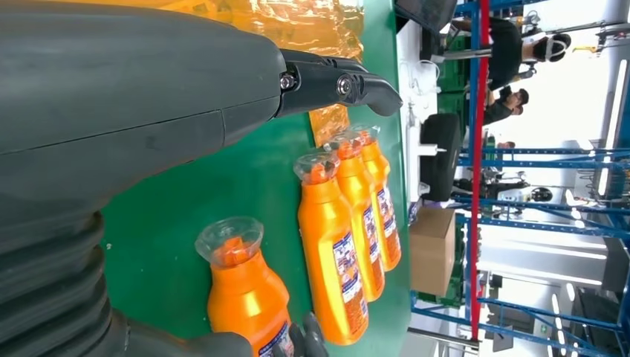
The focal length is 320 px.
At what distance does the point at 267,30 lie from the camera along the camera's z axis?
0.380m
